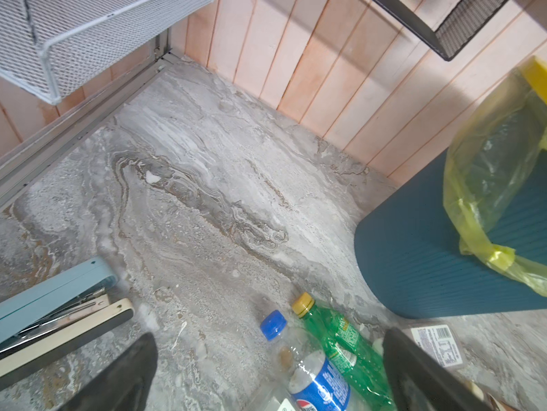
Depth to pixel (195, 47), please.
(a) 0.894 m
(b) 0.527 m

b

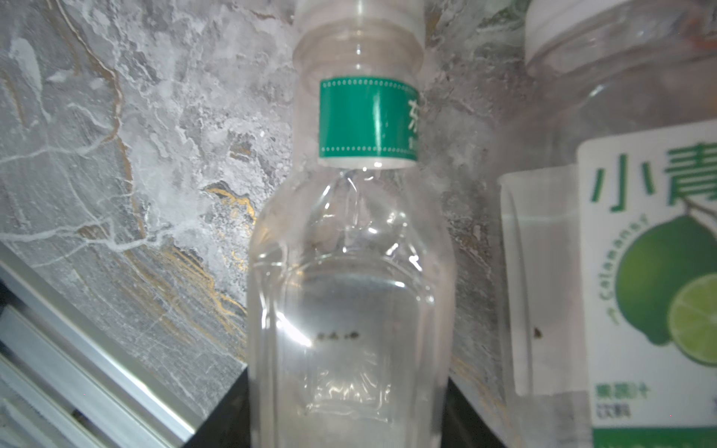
Depth to pixel (131, 276), please.
(a) 0.071 m
(b) 0.039 m
(c) 0.021 m
(d) 0.133 m

d

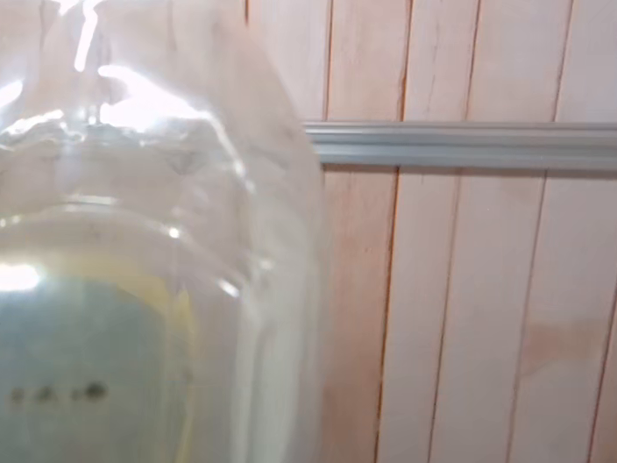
Depth to pixel (605, 295), please.
(a) 0.258 m
(b) 0.425 m
(c) 0.700 m
(d) 0.156 m

c

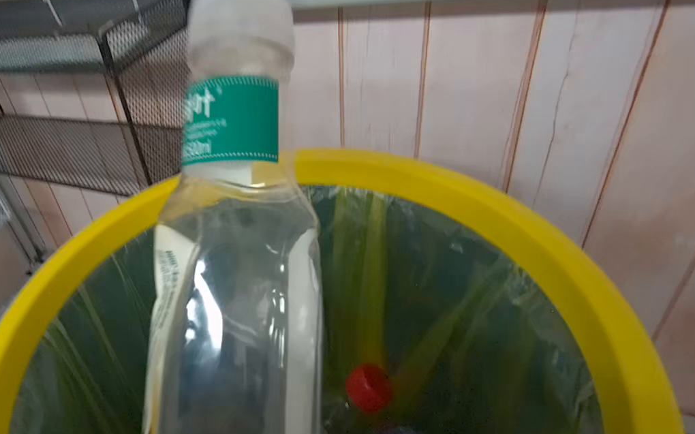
Depth to pixel (615, 40), please.
(a) 0.044 m
(b) 0.183 m
(c) 0.374 m
(d) 0.090 m

c

